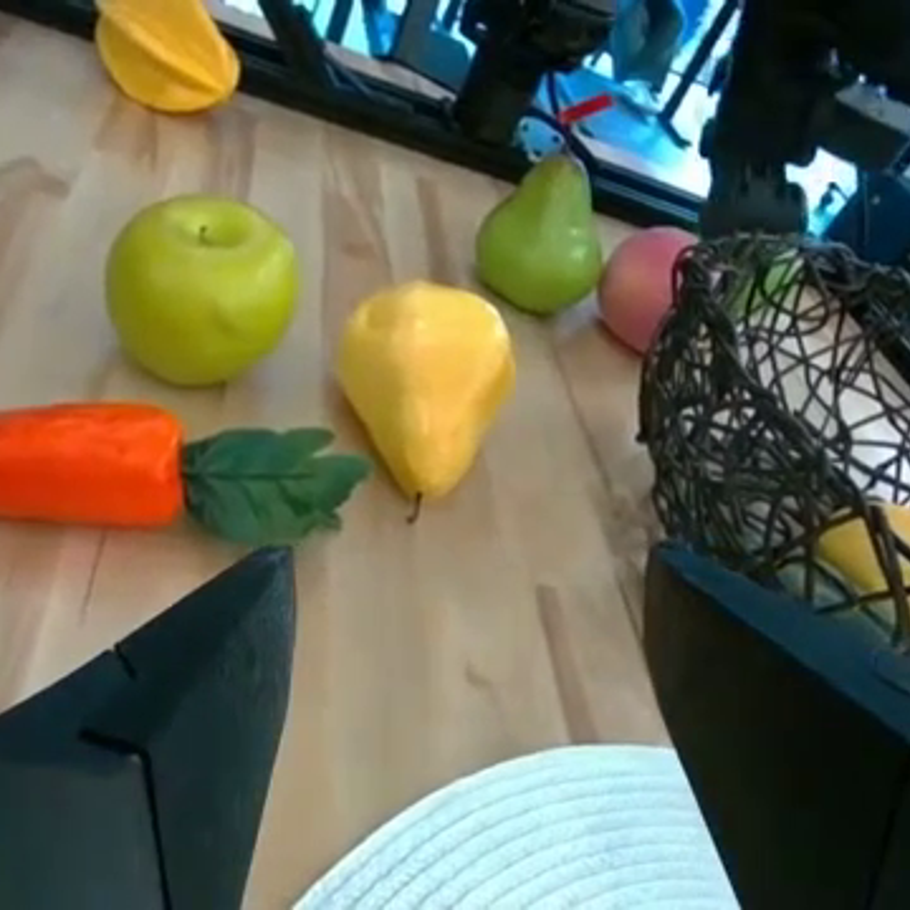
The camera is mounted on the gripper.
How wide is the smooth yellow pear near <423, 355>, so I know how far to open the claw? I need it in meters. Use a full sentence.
Measured across, the smooth yellow pear near <423, 355> comes to 0.073 meters.
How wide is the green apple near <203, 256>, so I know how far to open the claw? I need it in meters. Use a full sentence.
Measured across, the green apple near <203, 256> comes to 0.074 meters.
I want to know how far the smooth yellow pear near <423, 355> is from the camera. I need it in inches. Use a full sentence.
In camera coordinates, the smooth yellow pear near <423, 355> has a depth of 13.1 inches.
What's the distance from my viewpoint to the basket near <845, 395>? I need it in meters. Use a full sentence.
The camera sees the basket near <845, 395> at a depth of 0.608 meters.
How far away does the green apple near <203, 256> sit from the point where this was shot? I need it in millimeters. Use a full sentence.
The range from the camera to the green apple near <203, 256> is 308 millimeters.
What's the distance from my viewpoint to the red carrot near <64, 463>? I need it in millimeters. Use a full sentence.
The distance from the camera to the red carrot near <64, 463> is 254 millimeters.
